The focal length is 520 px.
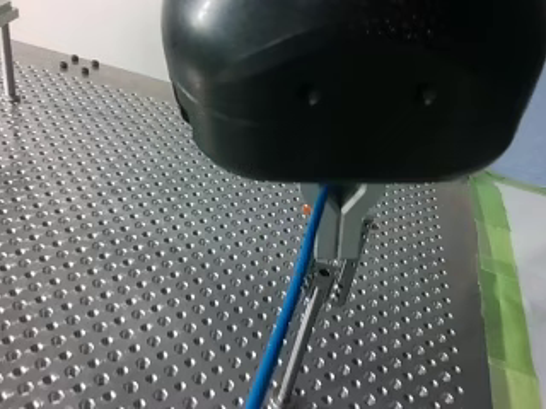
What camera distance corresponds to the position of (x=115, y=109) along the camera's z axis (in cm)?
65.0

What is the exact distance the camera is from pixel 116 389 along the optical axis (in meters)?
0.34

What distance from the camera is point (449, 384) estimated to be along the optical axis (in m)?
0.39

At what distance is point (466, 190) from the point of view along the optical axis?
25.87 inches

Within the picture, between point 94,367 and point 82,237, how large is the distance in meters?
0.13

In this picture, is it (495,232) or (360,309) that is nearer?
(360,309)

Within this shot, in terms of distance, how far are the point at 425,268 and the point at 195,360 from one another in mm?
252

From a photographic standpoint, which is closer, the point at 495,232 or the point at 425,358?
the point at 425,358

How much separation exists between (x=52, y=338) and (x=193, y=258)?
0.13 meters

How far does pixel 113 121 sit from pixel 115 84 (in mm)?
103

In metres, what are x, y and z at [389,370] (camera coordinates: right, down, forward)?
(0.090, 0.128, 0.392)

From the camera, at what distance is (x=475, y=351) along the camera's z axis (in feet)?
1.39

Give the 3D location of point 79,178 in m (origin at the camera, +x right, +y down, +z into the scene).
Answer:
(-0.190, -0.026, 0.522)

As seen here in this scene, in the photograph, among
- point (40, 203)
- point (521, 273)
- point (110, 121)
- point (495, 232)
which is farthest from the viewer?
point (110, 121)

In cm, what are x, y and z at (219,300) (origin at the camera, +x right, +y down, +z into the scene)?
(-4.3, 7.8, 42.0)

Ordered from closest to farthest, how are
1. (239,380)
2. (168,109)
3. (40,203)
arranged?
1. (239,380)
2. (40,203)
3. (168,109)

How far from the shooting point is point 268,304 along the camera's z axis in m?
0.42

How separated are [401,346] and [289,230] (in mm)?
161

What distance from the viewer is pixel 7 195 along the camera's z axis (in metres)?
0.48

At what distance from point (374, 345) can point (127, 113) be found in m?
0.42

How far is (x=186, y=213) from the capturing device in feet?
1.66

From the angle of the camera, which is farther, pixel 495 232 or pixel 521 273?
pixel 495 232

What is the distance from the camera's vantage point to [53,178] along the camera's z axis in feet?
1.69
